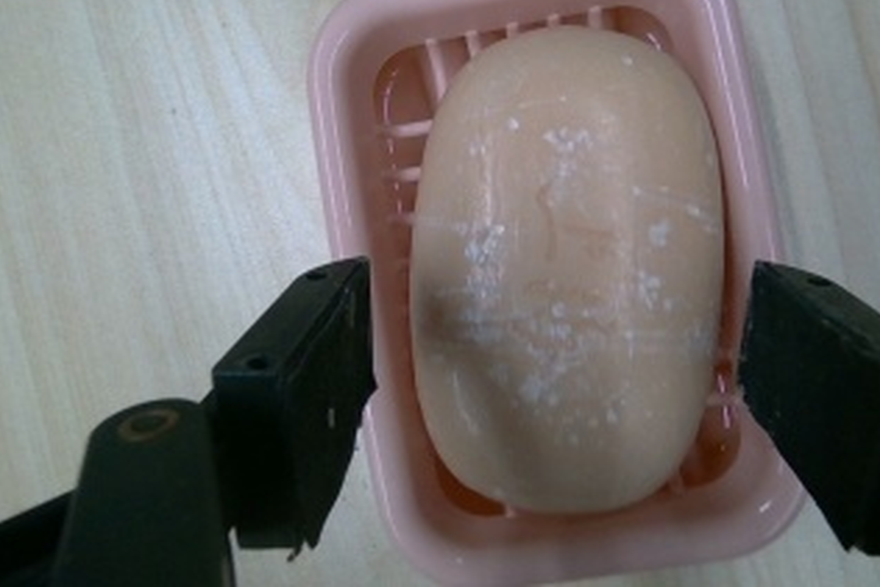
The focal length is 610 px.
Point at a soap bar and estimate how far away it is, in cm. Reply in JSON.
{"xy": [566, 274], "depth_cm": 8.9}
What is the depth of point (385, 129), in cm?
12.4
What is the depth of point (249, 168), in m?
0.15
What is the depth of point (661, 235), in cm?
8.9
